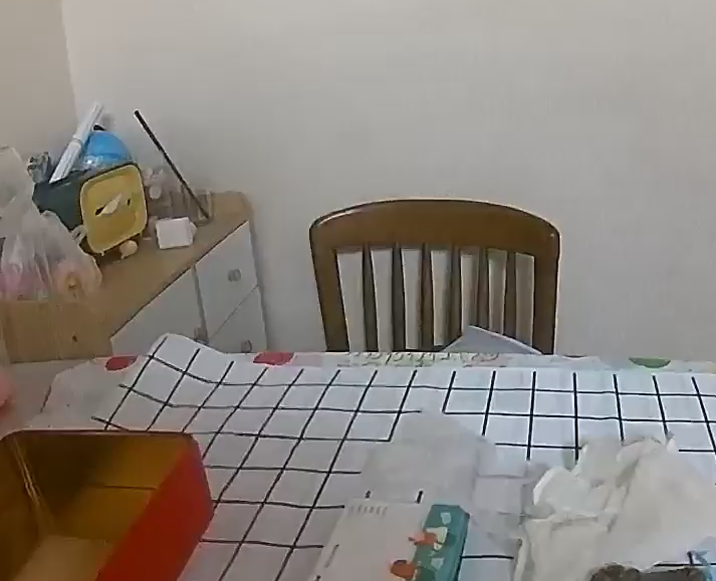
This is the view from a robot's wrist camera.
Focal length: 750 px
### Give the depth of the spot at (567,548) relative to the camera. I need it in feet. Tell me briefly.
From where the picture was taken, the spot at (567,548) is about 1.4 ft away.

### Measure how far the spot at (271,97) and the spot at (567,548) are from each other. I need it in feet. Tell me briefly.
From the spot at (271,97) to the spot at (567,548) it is 3.7 ft.

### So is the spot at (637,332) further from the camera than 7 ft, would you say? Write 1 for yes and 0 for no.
0

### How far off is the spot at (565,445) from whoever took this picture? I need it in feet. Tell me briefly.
Seen from the camera, the spot at (565,445) lies at a depth of 1.9 ft.

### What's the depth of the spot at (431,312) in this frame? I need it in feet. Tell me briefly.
The range from the camera to the spot at (431,312) is 4.6 ft.

